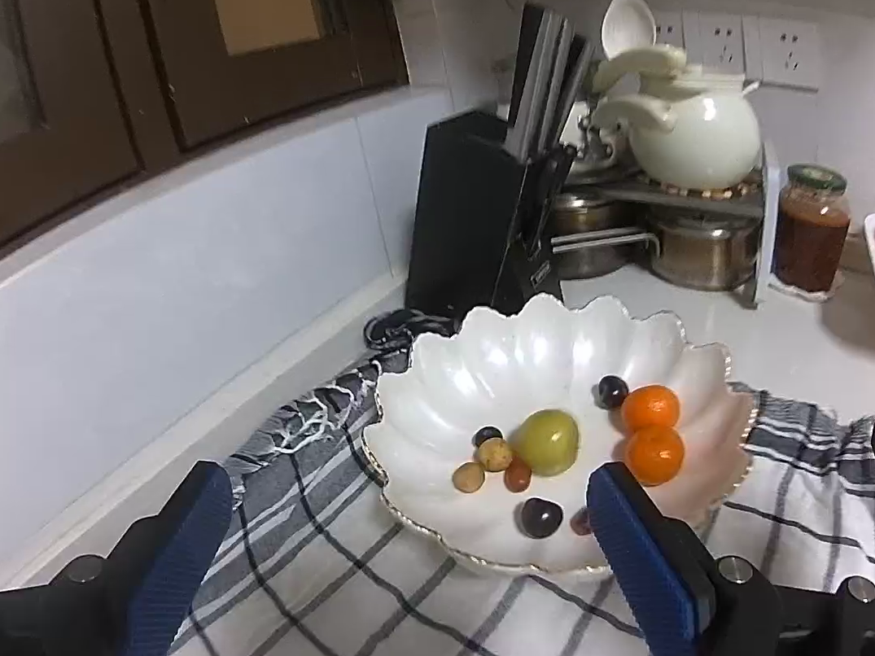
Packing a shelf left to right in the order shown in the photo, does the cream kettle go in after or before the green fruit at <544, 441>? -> after
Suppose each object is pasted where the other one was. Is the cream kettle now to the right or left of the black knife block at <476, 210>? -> left
